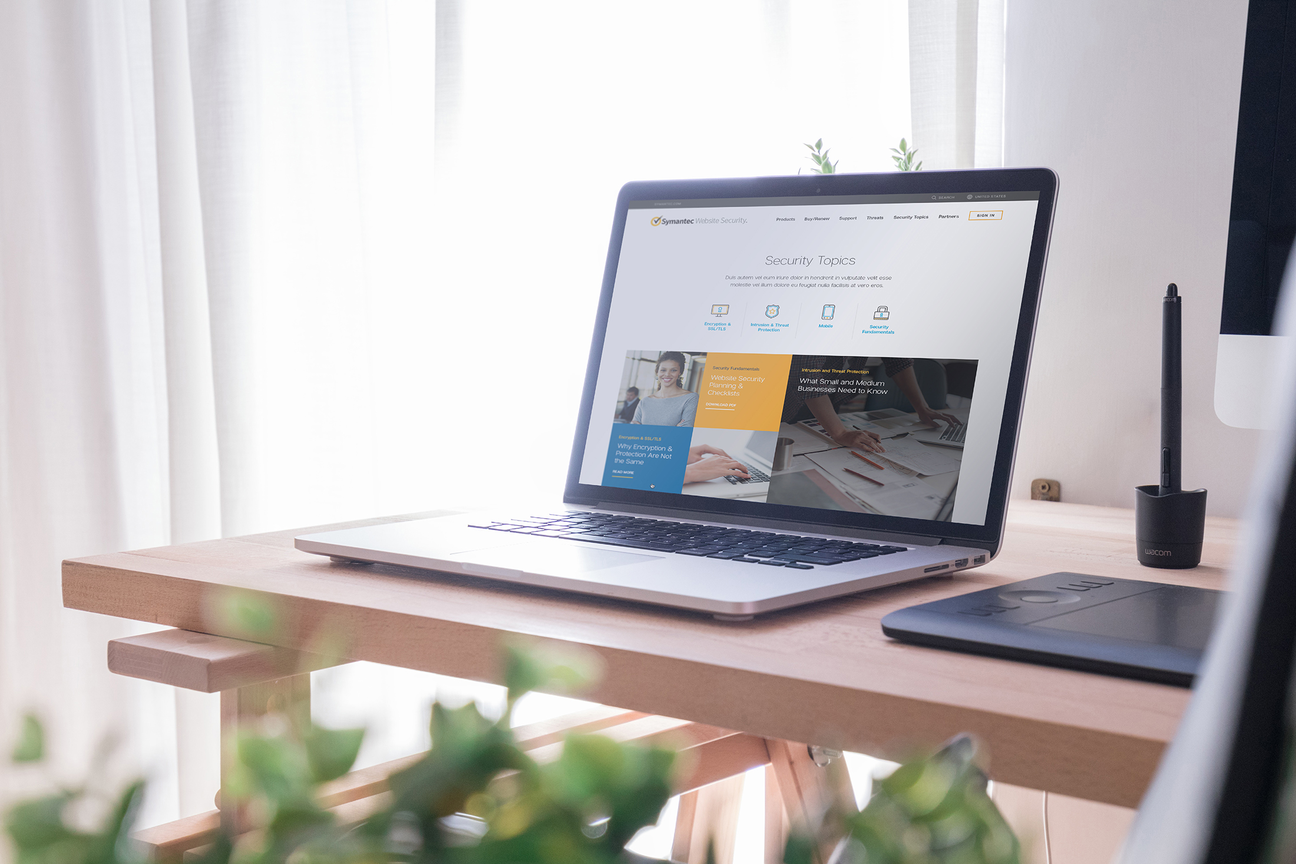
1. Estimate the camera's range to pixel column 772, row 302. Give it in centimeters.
The camera is 96.8 cm from pixel column 772, row 302.
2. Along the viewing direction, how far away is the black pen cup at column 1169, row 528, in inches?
Roughly 33.2 in.
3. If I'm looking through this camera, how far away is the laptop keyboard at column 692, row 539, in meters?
Roughly 0.830 m.
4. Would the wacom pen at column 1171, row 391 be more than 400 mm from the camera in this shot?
Yes
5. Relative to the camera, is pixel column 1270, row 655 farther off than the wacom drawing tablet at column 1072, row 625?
No
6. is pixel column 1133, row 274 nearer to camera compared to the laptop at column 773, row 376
No
